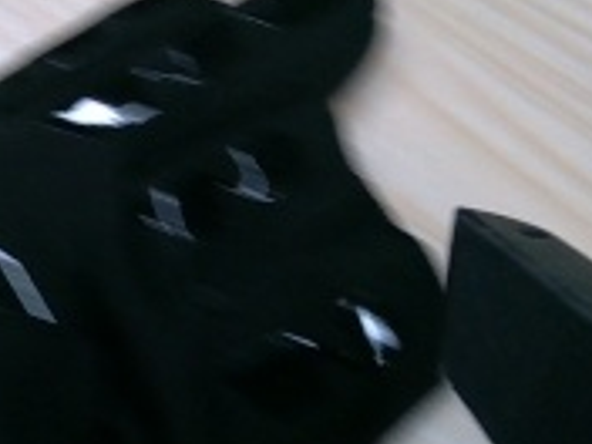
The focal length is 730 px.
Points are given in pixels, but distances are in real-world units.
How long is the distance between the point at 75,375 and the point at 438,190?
3.29 inches

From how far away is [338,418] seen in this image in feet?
0.405

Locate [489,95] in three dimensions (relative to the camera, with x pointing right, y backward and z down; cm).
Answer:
(4.1, -17.1, -2.8)

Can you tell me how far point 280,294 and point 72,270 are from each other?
35mm

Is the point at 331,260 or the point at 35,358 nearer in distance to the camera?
the point at 35,358

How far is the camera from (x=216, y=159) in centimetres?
13.2

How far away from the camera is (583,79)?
0.179m

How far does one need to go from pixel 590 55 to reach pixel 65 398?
141mm

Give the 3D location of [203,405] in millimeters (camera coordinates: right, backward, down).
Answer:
(-15, -115, 29)

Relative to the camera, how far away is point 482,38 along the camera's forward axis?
179 mm

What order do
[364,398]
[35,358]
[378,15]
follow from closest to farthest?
[35,358] → [364,398] → [378,15]

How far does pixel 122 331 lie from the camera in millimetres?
114

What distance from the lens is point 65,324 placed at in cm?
11.2

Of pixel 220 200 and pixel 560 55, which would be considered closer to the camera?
pixel 220 200

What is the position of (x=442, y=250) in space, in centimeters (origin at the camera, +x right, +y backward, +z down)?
(2.7, -15.2, 0.5)

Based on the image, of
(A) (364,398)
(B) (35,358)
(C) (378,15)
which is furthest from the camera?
(C) (378,15)

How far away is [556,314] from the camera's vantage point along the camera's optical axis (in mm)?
81

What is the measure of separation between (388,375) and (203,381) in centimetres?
3.2

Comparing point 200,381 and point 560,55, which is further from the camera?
point 560,55

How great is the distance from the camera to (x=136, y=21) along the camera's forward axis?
0.144 m

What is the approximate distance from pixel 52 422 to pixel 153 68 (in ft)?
0.222

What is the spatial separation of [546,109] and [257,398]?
0.317ft

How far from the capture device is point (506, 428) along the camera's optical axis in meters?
0.090
